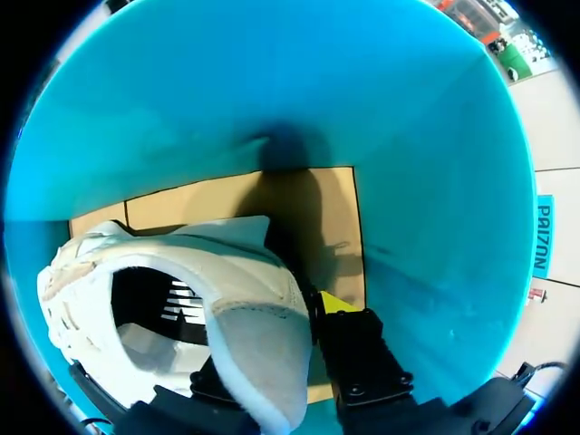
What's the depth to the surface at (158, 209)?
127 mm
Depth reading at the surface at (316, 226)?
150 mm
How far into the scene is the surface at (244, 199), counting from the camera?
140 mm
how much farther is the surface at (178, 299) compared to the surface at (414, 125)
22 mm
Estimate how far from the lens the surface at (325, 140) is.
102 mm
If you stretched a string from the surface at (325, 140) straight to the surface at (168, 159), how long would it be?
91 mm
How much distance separates the camera from the surface at (168, 159)?
82 mm
Work out how far the surface at (414, 125) is from the surface at (316, 226).
102 mm
